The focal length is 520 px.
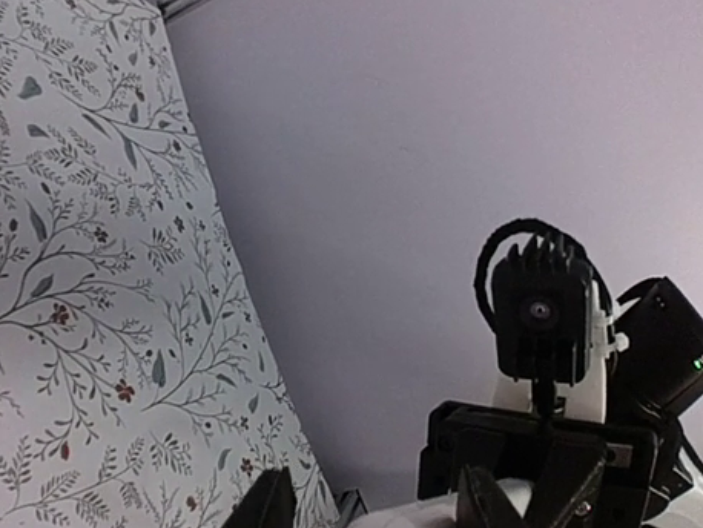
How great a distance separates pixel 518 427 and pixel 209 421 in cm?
32.4

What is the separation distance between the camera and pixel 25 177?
32.5 centimetres

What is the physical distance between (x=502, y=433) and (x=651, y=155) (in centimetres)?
51.4

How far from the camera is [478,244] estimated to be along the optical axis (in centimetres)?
61.5

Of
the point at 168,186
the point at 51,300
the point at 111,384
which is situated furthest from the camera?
the point at 168,186

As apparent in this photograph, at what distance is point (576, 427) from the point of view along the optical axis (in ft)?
0.65

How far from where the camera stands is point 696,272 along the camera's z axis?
55.3 cm

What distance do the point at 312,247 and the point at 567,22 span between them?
0.43m

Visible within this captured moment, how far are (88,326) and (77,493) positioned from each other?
12.2 cm

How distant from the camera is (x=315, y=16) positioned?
0.64m

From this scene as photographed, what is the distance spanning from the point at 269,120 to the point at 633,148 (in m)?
0.47

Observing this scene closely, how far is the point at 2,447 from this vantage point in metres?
0.24

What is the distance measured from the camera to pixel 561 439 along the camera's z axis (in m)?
0.18

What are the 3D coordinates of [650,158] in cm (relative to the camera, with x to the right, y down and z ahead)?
(36.4, -12.4, 55.8)

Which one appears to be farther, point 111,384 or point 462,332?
point 462,332

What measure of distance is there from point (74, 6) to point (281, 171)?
1.083 ft

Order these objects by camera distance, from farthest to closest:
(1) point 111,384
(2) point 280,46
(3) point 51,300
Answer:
(2) point 280,46
(1) point 111,384
(3) point 51,300

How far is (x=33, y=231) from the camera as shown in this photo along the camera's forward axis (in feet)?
1.05

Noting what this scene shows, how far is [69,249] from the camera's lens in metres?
0.35

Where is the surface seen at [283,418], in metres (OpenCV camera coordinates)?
(-0.078, 0.176, 0.578)

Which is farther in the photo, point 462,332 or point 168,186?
point 462,332

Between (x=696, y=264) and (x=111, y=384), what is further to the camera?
(x=696, y=264)

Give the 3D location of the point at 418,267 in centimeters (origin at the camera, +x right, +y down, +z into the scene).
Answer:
(8.1, 0.5, 63.4)
